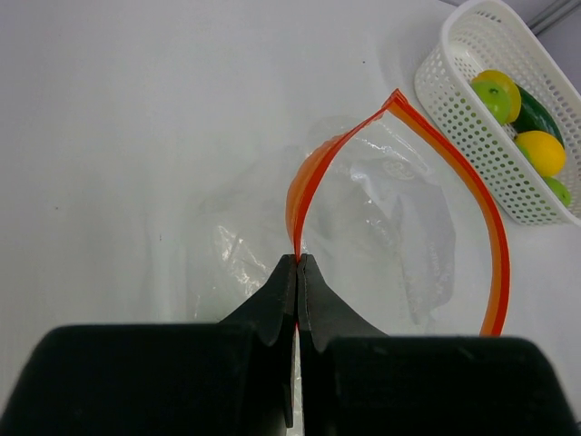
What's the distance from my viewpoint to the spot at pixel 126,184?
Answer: About 32.1 centimeters.
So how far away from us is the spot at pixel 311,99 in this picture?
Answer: About 44.1 centimeters.
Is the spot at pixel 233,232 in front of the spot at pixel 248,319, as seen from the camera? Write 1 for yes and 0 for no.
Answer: 0
